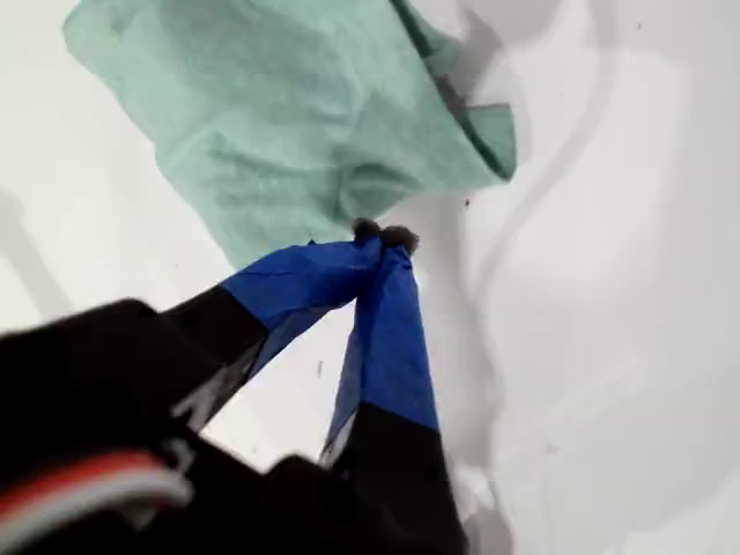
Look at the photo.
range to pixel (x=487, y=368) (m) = 0.326
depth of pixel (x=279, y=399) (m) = 0.370
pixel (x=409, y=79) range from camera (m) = 0.272
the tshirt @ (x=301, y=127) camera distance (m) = 0.290
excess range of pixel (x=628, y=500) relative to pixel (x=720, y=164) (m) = 0.059
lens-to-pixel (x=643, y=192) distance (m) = 0.278
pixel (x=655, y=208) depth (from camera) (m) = 0.279
